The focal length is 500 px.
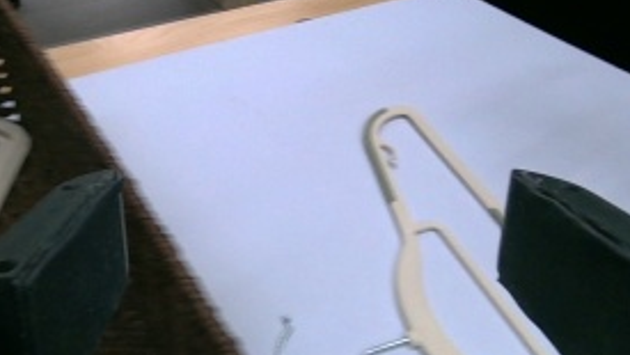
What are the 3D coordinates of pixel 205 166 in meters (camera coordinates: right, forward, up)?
(-0.085, 0.376, 0.009)

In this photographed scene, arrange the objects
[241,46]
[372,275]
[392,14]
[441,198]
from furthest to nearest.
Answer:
[392,14] → [241,46] → [441,198] → [372,275]

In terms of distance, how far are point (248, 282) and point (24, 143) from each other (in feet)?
0.638

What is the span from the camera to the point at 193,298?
0.504 feet

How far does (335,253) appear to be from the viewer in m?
0.337

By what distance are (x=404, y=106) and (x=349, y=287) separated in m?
0.217

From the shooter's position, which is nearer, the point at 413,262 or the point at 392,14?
the point at 413,262

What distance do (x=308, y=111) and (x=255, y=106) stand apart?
48 mm

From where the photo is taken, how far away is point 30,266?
0.061 m

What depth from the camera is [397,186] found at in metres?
0.393

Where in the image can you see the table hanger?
(438, 248)

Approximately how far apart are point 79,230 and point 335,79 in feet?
1.456

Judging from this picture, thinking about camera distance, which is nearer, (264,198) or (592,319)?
(592,319)

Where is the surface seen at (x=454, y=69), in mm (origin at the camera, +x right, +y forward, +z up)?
(149, 553, 117)

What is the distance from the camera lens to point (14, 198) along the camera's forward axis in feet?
1.024

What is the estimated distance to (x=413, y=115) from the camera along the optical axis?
0.469 meters

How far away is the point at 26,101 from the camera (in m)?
0.309

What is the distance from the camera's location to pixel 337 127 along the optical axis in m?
0.441
